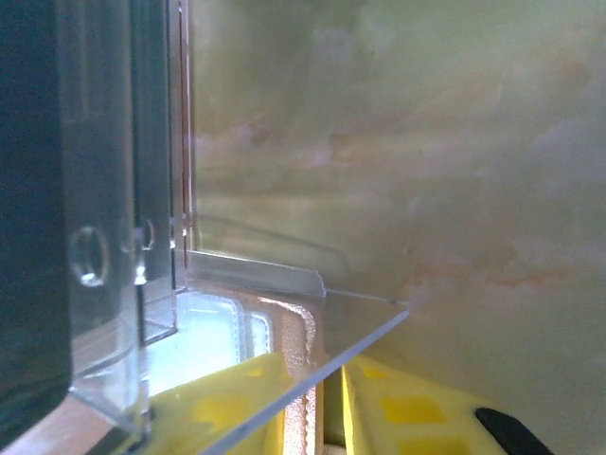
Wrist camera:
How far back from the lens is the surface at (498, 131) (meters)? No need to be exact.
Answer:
0.08 meters
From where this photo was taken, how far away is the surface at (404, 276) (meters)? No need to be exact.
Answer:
0.09 meters
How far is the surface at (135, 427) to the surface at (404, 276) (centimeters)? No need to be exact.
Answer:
6 centimeters
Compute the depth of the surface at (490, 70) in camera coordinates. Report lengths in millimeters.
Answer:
77 millimeters
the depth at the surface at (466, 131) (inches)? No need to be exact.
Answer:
3 inches
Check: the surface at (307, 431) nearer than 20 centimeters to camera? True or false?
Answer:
true
